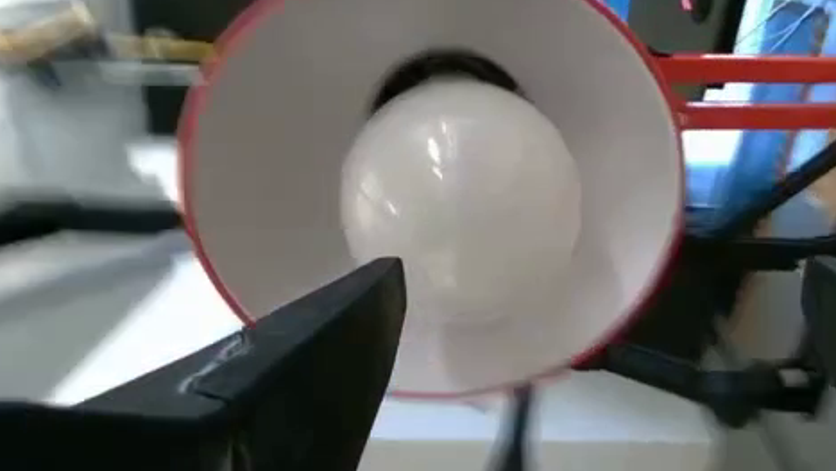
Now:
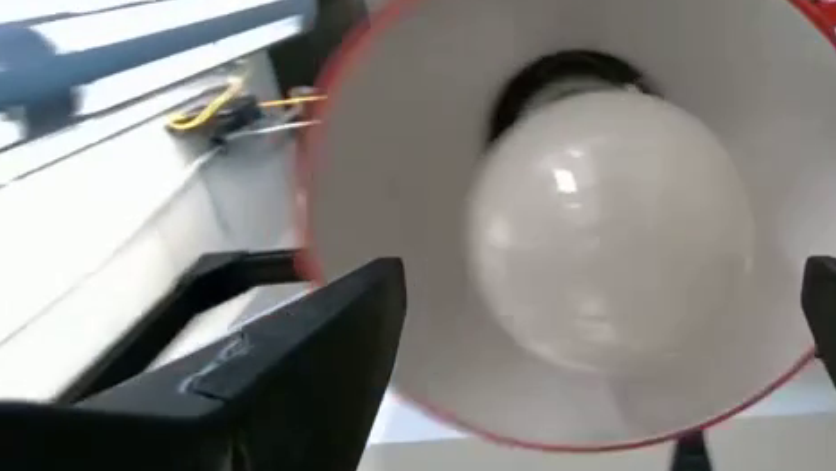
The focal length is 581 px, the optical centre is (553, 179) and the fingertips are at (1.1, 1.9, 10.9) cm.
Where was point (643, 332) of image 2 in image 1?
[482, 291]
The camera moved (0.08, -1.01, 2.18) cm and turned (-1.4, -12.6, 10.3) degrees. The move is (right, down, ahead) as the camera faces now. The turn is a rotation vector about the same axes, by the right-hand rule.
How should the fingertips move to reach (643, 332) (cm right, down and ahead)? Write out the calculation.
In image 1: (482, 291)
Lens distortion: small
Corrected for the turn = (482, 291) rotated by (1.4, 12.6, -10.3) degrees = (630, 276)
Shift in y = 276 − 332 = -56 px
Pixels from centre = 276 − 179 = 97 px
Depth = (focal length × move down − pixels from centre × move ahead) / shift = (581 × (-1.01) − 97 × 2.18) / (-56) = (-586.81 − 211.46) / (-56) = -798.27 / (-56) = 14.3 cm
Right of the camera = (x − centre x) × depth / focal length = (643 − 553) × 14.3 / 581 = 2.2 cm
Down from the camera = (y − centre y) × depth / focal length = (332 − 179) × 14.3 / 581 = 3.8 cm
From the fingertips = (right, down, depth) − fingertips = (2.2, 3.8, 14.3) − (1.1, 1.9, 10.9) = (1.1, 1.9, 3.4) cm
Would the fingertips close on that exact spot? no
